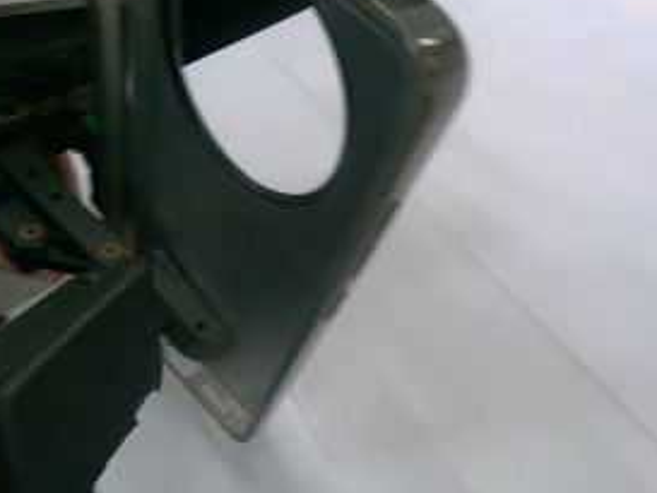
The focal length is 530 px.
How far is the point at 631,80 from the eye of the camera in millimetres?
303

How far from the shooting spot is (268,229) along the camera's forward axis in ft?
0.414

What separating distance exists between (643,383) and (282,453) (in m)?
0.148

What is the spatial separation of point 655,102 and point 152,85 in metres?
0.281

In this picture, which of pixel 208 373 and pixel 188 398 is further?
pixel 188 398

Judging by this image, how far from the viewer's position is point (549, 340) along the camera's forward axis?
0.714ft

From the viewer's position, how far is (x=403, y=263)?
0.265m

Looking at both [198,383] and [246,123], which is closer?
[198,383]

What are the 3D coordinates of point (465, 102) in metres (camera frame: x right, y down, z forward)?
(0.088, -0.093, 0.331)

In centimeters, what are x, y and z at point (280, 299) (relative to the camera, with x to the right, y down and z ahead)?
(-1.2, 1.4, 13.7)

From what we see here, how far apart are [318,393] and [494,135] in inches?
7.15

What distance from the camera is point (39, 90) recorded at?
170 mm

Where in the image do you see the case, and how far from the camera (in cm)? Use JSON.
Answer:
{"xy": [265, 260], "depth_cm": 13.3}

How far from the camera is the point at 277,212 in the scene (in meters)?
0.120

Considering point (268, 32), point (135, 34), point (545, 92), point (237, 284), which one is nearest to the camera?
point (135, 34)

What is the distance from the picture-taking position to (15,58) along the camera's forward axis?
145 mm

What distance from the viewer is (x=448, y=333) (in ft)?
0.766

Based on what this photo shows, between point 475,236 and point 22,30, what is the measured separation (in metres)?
0.203
